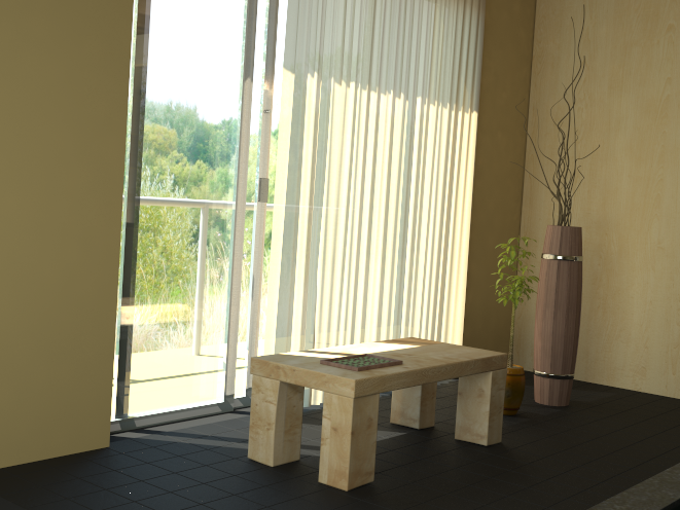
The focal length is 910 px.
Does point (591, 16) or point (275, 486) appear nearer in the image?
point (275, 486)

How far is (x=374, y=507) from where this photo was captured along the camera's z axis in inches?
123

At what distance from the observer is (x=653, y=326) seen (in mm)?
5576

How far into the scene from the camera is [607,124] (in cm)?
574

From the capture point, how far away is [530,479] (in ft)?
11.8

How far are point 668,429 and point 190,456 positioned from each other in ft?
8.10

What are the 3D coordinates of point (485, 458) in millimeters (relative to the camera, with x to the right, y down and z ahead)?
(601, 845, 3855)

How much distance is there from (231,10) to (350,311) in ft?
5.25

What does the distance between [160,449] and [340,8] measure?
2.25 metres

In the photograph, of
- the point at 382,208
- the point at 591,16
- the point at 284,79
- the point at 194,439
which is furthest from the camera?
the point at 591,16

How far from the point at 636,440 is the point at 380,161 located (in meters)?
1.83

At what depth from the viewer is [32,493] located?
9.82ft

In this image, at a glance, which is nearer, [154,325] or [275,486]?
[275,486]

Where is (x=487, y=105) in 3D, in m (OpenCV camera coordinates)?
(0.91, -0.92, 5.66)

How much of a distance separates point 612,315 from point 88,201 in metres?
3.55

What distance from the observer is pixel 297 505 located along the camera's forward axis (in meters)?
3.08

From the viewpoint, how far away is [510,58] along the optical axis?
584 cm

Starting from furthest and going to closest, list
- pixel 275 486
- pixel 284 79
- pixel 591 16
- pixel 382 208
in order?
pixel 591 16 → pixel 382 208 → pixel 284 79 → pixel 275 486

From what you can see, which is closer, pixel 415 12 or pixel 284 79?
pixel 284 79

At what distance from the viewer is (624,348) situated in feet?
18.7

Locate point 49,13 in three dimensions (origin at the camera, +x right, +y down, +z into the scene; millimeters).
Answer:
(-1044, -869, 3217)

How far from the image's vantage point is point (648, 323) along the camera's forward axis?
5594 mm

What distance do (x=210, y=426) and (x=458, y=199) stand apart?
2155mm
